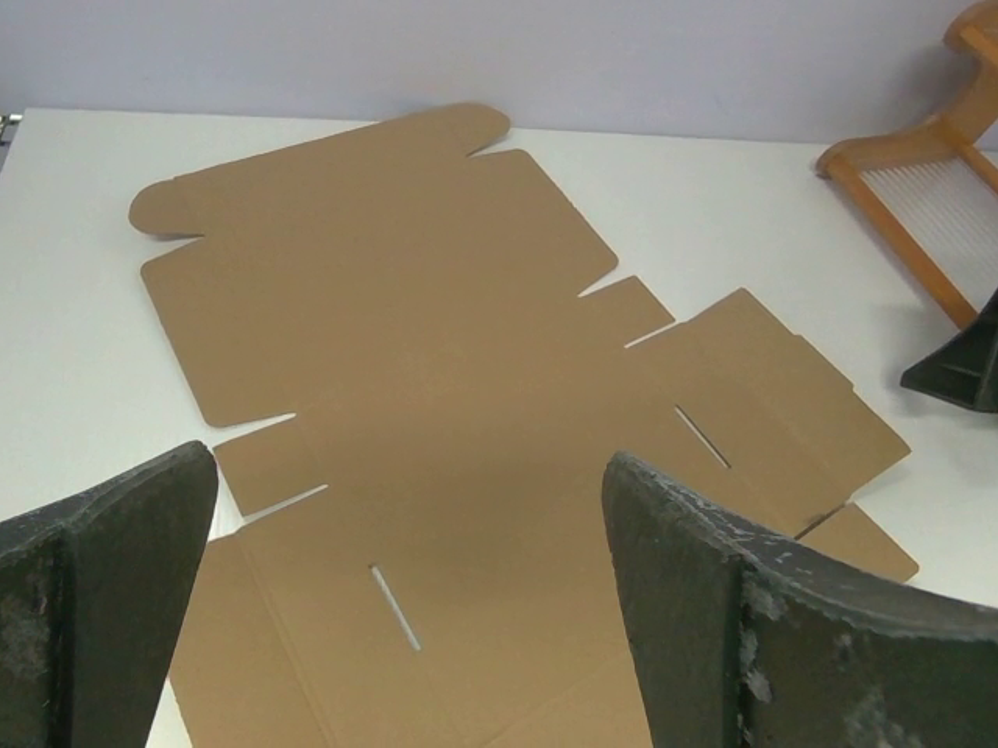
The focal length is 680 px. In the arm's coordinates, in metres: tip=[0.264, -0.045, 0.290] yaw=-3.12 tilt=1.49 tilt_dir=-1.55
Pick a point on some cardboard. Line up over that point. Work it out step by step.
Cardboard: at (375, 310)
Going straight down, the gripper lands at: (364, 686)
Offset right in the picture ~ -0.012 m
Offset up in the picture ~ 0.270 m
Picture right, in the arm's axes = (cos(yaw), sin(yaw)) = (cos(-3.12), sin(-3.12)) = (-1.000, -0.022)
Picture up, in the arm's axes = (-sin(yaw), cos(yaw)) = (0.022, -1.000)
Move = offset right * picture right + offset up * picture up = -0.012 * (-1.000, -0.022) + 0.270 * (0.022, -1.000) = (0.018, -0.270) m
Goal = tip + move = (0.264, -0.045) + (0.018, -0.270) = (0.282, -0.315) m
Length of the move = sqrt(0.018**2 + (-0.270)**2) = 0.271 m
Lined up to begin with (within 0.02 m)? 0.271 >= 0.02, so no
